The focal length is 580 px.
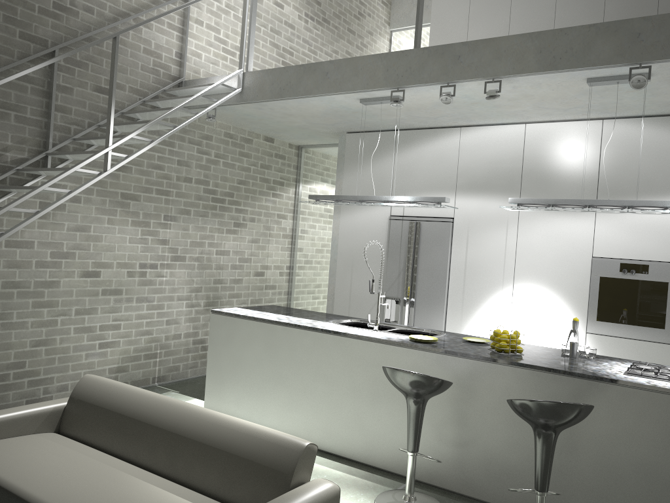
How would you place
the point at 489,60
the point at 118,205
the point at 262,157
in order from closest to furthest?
1. the point at 489,60
2. the point at 118,205
3. the point at 262,157

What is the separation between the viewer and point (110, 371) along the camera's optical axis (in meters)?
5.79

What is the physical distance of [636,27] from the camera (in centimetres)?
383

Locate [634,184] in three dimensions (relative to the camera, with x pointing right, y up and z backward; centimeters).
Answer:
(266, 60, -515)

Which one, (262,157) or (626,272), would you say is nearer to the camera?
(626,272)

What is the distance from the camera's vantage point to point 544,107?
16.8 ft

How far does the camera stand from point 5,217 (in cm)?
485

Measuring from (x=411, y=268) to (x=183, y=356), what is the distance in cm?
276

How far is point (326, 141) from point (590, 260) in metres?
3.70

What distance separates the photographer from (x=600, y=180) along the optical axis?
531 centimetres

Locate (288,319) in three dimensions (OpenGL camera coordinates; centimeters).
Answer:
(-40, -59, -507)

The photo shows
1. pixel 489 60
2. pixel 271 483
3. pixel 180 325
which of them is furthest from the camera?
pixel 180 325

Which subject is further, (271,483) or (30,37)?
(30,37)

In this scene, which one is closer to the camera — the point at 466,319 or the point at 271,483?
the point at 271,483

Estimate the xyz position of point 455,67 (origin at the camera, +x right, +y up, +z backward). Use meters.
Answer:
(0.94, 1.43, -4.53)

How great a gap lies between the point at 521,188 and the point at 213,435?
3988 millimetres

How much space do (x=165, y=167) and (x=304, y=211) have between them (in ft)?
7.51

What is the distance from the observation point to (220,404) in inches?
207

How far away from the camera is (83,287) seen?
5485mm

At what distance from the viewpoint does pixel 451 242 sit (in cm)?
611

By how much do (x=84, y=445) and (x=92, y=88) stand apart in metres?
3.45

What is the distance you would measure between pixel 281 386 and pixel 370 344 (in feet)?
3.11

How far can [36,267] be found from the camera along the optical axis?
510 cm
